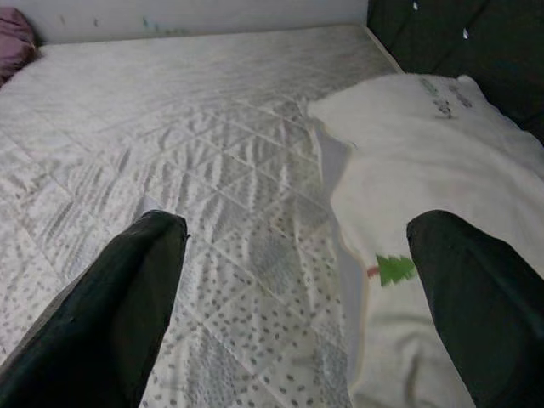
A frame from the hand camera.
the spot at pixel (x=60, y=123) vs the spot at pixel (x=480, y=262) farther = spot at pixel (x=60, y=123)
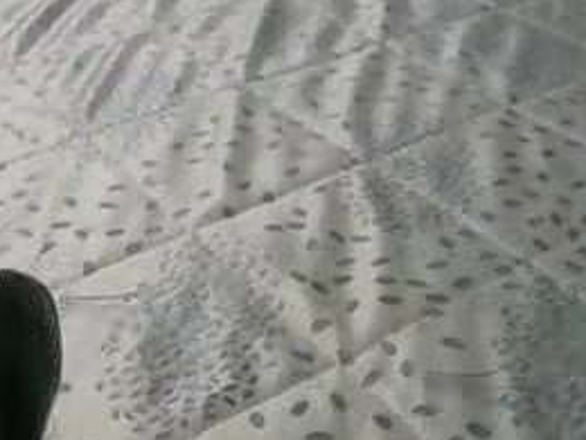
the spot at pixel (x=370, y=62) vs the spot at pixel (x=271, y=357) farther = spot at pixel (x=370, y=62)
